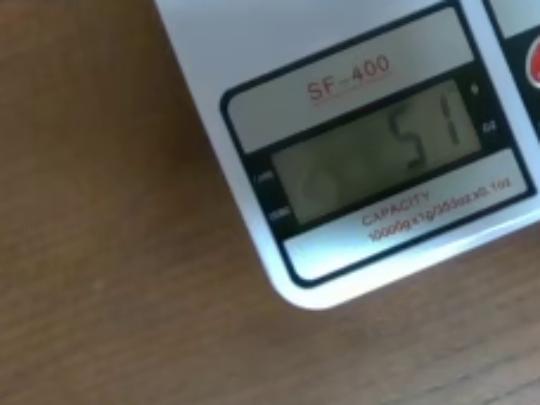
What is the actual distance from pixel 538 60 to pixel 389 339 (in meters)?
0.085

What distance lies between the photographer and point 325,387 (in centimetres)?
21.3

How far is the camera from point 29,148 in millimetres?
234

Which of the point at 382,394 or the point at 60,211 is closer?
the point at 382,394

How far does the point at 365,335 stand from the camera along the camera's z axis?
0.695ft

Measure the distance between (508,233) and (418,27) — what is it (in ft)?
0.202

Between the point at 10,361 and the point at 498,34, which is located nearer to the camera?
the point at 498,34

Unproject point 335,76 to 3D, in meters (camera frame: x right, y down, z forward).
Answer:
(0.017, -0.032, 0.198)

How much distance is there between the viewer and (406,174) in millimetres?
196

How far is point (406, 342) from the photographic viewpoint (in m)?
0.210

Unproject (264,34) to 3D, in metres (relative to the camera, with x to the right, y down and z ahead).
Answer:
(-0.001, -0.043, 0.200)

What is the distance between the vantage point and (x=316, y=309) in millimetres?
215

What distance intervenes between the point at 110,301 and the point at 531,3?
0.463 ft

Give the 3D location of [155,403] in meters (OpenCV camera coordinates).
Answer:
(-0.031, 0.056, 0.221)

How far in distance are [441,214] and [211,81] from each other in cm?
6.8

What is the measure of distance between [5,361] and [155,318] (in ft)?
0.145

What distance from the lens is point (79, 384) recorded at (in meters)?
0.226

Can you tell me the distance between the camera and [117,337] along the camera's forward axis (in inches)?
8.85

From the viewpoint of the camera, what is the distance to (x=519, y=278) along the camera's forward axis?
205mm

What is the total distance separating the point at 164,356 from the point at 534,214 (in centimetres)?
10.9

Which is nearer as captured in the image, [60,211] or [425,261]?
[425,261]
